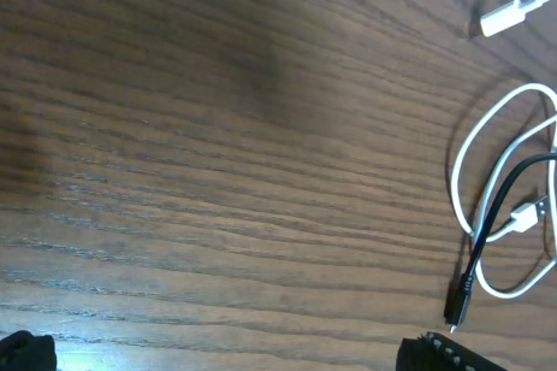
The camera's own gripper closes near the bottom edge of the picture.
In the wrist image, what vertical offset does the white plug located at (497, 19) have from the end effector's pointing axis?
7.6 centimeters up
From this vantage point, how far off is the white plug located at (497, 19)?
19.7 centimeters
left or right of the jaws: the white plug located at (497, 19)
right
